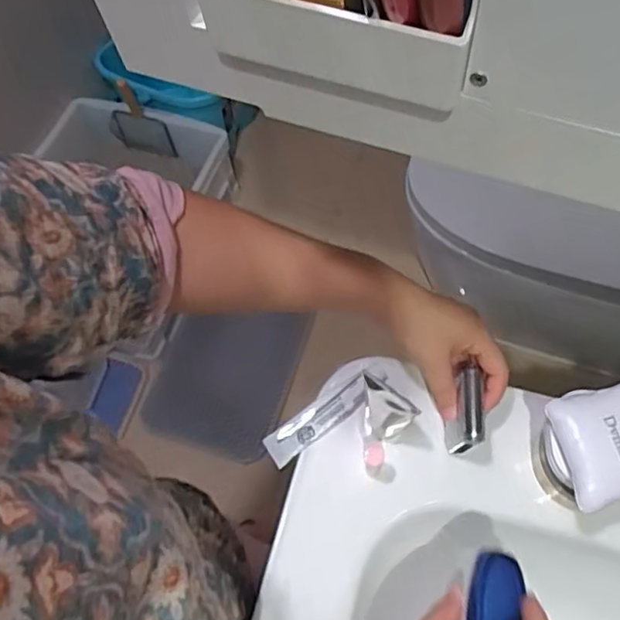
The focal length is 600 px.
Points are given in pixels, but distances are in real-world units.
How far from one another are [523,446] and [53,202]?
43.8 cm

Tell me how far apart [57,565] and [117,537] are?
0.030m

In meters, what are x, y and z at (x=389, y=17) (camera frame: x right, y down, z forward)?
(0.030, -0.110, 0.208)

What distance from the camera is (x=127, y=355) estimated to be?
4.847ft

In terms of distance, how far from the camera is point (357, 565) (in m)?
0.543

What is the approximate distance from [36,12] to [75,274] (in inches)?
51.04

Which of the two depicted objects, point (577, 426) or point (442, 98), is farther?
point (577, 426)

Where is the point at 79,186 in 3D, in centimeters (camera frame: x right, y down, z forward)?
(-12.6, -7.1, 34.6)

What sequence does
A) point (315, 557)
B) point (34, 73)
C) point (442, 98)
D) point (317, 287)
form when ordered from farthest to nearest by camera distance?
point (34, 73) > point (315, 557) > point (317, 287) > point (442, 98)

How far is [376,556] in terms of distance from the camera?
21.52 inches

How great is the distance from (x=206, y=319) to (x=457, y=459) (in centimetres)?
106.2

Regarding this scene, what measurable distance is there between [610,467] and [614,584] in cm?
19.6

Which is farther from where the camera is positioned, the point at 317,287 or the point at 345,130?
the point at 317,287

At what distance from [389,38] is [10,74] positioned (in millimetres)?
1487

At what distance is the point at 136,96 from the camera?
4.802 feet

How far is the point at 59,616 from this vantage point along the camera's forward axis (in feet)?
0.857

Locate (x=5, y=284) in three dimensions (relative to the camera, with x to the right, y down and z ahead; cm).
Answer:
(-12.0, -1.3, 26.1)

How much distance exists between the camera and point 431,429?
0.572 meters

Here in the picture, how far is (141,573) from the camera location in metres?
0.307

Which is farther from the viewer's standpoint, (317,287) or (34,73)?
(34,73)

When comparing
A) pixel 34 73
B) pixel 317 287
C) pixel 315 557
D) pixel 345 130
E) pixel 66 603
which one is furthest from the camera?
pixel 34 73

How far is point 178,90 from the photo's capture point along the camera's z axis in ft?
4.759

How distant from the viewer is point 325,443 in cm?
57.3
